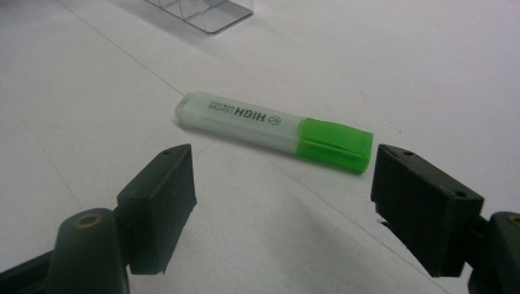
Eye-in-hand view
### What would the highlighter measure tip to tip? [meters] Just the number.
0.117

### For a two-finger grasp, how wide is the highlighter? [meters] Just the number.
0.022

